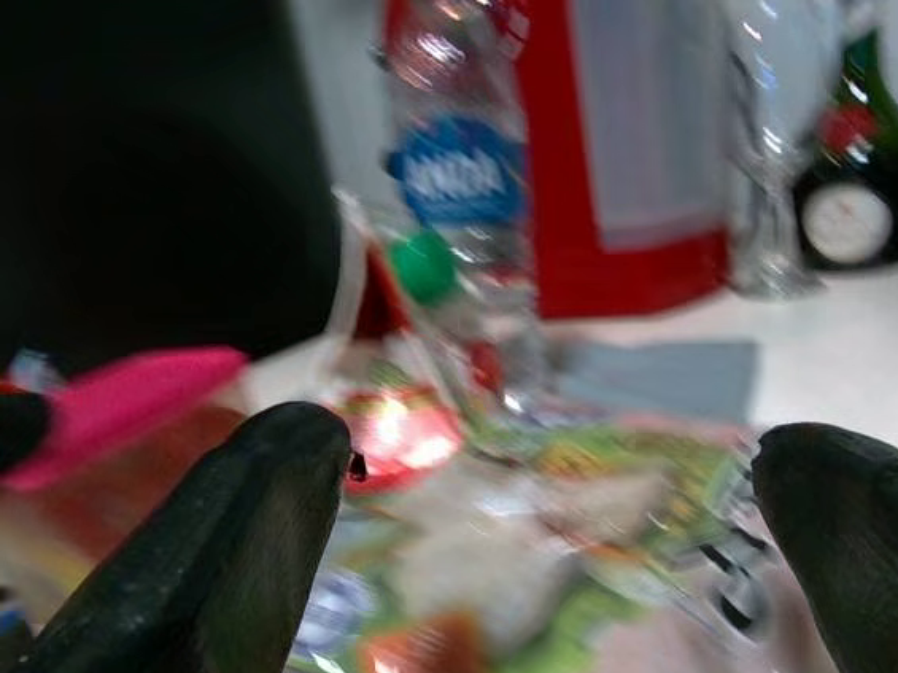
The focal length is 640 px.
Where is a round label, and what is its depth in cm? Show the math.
Location: (846, 221)
Endpoints: (817, 192), (876, 252)
Size in pixels = √((876 - 817)² + (252 - 192)²) = 84 px
Actual size ≈ 6.2 cm
Depth = focal length · actual size / size in pixels = 640 · 6.2 / 84 = 47.2 cm
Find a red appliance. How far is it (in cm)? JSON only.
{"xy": [620, 78], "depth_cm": 42.5}
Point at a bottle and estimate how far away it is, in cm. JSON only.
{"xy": [860, 183], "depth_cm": 45.1}
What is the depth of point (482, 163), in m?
0.272
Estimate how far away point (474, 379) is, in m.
0.256
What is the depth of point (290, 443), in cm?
8.1
